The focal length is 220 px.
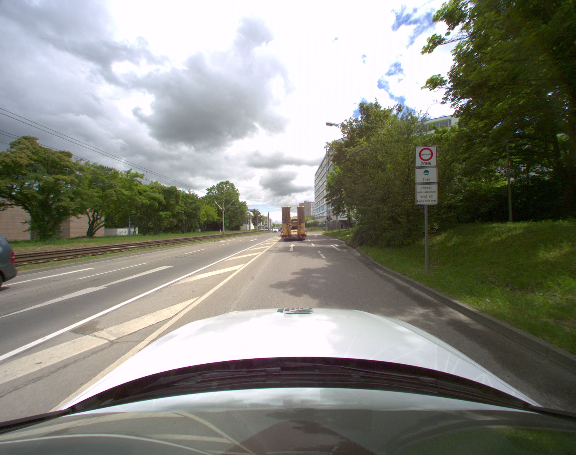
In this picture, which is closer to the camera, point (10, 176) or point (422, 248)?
point (422, 248)

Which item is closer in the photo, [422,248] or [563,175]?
[422,248]

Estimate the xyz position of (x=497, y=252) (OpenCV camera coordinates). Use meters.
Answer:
(5.85, 0.75, 6.14)

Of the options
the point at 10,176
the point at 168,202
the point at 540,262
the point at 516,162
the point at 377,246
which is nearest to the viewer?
the point at 540,262

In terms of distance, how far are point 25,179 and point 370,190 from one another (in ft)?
80.3

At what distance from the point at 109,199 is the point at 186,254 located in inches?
806

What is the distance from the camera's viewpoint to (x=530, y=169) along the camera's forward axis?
57.4ft

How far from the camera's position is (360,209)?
12.7m

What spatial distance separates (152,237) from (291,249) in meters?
23.5

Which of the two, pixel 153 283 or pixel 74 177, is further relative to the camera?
pixel 74 177

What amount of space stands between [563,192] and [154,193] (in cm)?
3909

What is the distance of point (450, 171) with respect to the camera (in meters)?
10.1

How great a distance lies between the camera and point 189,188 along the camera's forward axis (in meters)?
61.6

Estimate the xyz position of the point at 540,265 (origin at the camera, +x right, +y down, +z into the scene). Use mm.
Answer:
(5548, 857, 4812)

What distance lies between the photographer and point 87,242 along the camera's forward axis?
65.4ft

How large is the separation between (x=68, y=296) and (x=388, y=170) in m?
11.7

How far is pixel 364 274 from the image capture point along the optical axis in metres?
6.84

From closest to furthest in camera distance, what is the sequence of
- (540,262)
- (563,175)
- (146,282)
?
1. (540,262)
2. (146,282)
3. (563,175)

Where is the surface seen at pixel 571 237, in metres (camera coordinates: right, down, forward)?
(6.96, 0.28, 5.36)

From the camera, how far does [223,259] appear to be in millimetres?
9951

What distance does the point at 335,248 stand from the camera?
14.0 metres

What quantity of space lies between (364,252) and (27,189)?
24169 mm

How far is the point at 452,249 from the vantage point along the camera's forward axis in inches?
318
